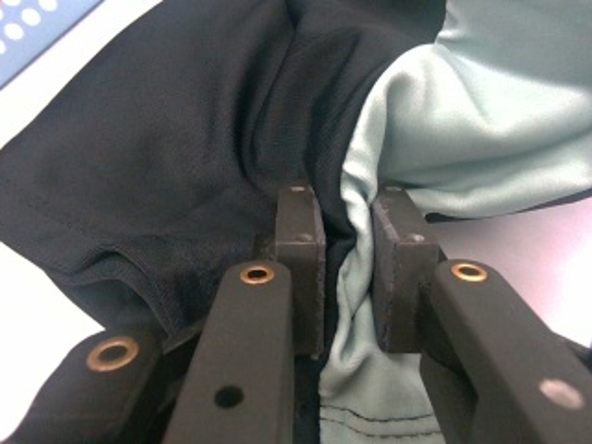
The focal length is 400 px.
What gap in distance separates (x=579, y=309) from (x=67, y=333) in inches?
8.78

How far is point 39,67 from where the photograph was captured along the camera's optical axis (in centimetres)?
28.9

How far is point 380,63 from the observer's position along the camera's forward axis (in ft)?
0.355

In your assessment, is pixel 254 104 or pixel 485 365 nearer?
pixel 485 365

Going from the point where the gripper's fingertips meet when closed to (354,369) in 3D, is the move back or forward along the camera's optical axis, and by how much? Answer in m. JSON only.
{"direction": "back", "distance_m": 0.021}

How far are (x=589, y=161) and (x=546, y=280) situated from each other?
0.227ft

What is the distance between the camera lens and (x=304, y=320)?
86mm

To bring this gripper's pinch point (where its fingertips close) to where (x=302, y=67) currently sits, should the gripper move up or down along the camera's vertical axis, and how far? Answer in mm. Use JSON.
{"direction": "up", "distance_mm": 52}

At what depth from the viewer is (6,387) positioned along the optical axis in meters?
0.196

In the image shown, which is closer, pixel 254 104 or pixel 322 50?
pixel 322 50

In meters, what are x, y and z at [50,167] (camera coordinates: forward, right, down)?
(0.162, -0.097, -0.022)

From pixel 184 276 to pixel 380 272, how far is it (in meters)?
0.061

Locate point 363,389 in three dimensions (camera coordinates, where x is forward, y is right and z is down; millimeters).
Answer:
(94, 16, 40)

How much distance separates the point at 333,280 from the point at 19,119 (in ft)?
0.899

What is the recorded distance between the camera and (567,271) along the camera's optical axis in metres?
0.151

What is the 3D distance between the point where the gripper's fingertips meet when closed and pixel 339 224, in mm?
13

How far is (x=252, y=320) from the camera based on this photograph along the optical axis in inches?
2.56

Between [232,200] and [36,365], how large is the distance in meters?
0.142

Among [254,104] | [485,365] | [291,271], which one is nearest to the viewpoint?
[485,365]

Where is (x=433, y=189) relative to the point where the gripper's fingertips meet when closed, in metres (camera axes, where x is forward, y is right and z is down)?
(0.002, 0.027, -0.018)

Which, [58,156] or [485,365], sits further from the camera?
[58,156]

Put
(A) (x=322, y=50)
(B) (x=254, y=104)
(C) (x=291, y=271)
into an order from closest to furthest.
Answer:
1. (C) (x=291, y=271)
2. (A) (x=322, y=50)
3. (B) (x=254, y=104)

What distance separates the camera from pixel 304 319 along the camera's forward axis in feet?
0.281

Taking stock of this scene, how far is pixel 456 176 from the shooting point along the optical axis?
0.108 meters

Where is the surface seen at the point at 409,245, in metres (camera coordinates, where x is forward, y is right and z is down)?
(0.080, 0.023, 0.005)

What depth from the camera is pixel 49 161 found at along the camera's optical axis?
0.164 meters

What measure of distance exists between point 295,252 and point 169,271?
0.055 m
